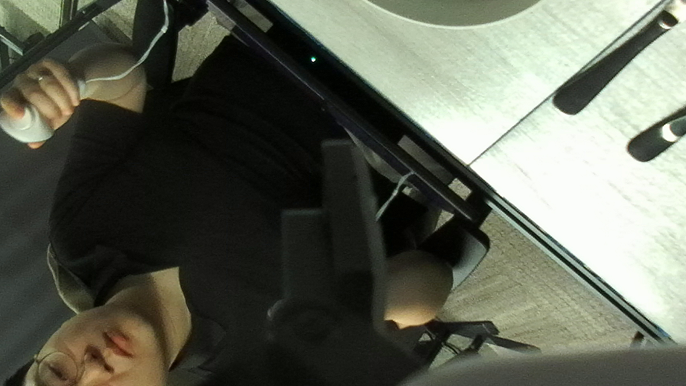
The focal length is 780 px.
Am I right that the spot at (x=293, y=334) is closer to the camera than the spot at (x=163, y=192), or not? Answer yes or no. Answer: yes
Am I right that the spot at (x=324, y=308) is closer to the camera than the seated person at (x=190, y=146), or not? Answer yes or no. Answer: yes
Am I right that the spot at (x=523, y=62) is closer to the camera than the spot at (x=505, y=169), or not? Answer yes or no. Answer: yes
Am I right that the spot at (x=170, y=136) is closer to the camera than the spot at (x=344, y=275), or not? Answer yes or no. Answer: no
